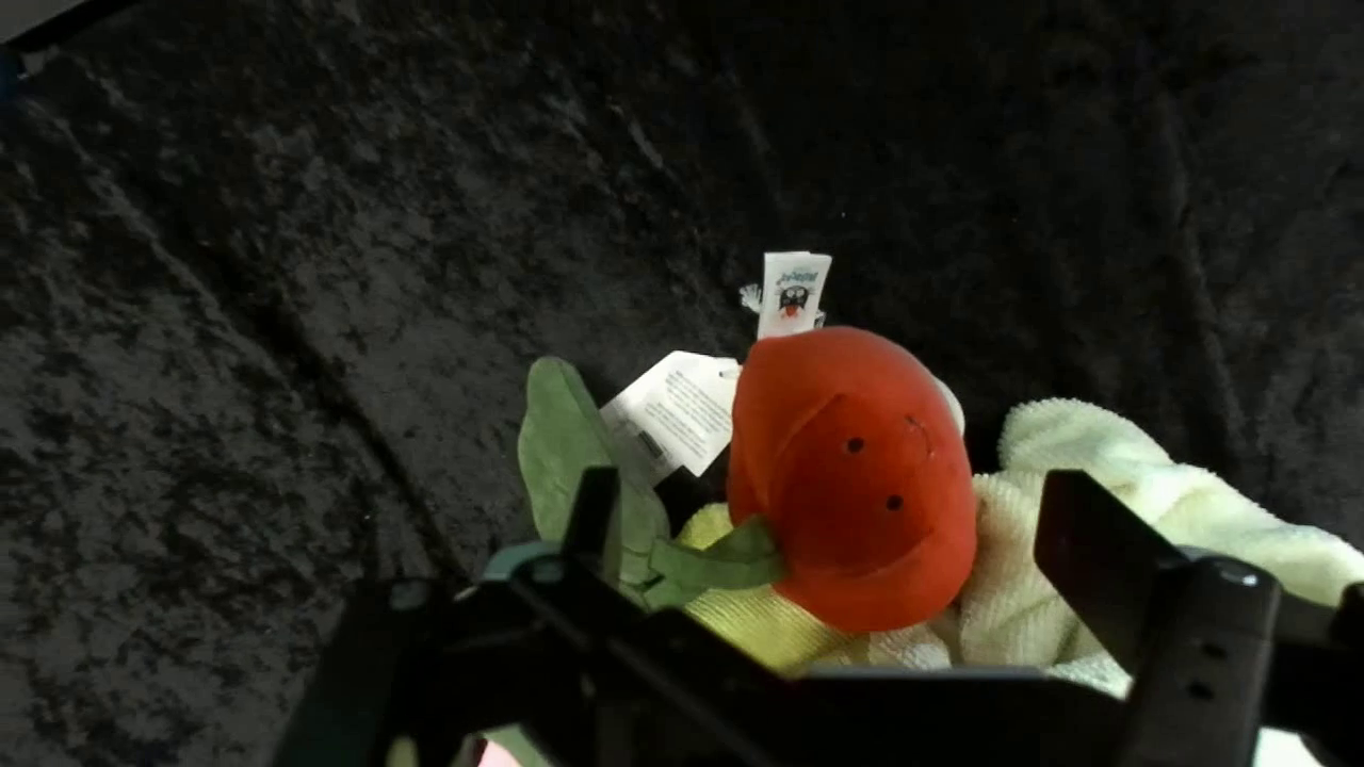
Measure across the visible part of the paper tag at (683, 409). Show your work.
Real size ≈ 3.8 cm
Endpoints: (651, 366), (718, 456)
Size in pixels = √((718 − 651)² + (456 − 366)²) = 112 px
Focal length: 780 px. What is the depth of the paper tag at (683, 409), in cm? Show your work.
Distance = focal length × real size ÷ size in pixels = 780 × 3.8 ÷ 112 = 26.5 cm
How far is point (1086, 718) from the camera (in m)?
0.09
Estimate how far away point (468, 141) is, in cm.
27.0
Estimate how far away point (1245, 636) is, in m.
0.09
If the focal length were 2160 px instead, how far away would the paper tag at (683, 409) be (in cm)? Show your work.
Distance = focal length × real size ÷ size in pixels = 2160 × 3.8 ÷ 112 = 73.3 cm
